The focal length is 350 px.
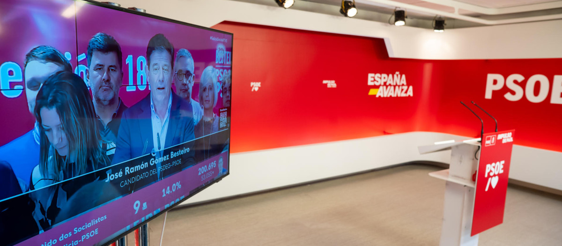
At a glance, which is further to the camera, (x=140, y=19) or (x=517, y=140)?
(x=517, y=140)

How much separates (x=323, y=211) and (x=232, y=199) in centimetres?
124

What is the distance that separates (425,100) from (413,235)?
381cm

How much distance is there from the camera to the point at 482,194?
2891 mm

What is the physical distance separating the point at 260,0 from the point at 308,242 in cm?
308

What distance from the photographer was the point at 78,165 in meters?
1.40

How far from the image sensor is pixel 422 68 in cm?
673

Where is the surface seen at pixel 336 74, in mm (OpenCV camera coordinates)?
(906, -795, 5668)

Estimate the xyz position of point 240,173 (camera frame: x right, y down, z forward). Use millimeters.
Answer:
(-535, 675, 4633)

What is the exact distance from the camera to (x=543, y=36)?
17.2 feet

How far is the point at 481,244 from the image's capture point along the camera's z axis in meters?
3.67

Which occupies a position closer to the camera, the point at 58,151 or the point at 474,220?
the point at 58,151

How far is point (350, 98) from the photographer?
19.4ft

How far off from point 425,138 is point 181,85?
19.3 ft

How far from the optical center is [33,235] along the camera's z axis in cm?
125

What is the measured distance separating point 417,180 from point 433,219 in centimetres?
169

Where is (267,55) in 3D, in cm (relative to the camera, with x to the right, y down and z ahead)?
(-19, -95, 485)

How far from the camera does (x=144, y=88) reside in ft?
5.69

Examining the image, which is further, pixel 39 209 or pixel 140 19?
pixel 140 19

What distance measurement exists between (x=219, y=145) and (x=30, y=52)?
1548 millimetres

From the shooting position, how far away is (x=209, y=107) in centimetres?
241

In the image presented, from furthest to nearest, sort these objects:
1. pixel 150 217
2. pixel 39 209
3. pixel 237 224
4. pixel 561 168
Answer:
pixel 561 168 > pixel 237 224 > pixel 150 217 > pixel 39 209

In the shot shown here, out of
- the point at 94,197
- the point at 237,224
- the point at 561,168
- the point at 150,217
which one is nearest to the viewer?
the point at 94,197
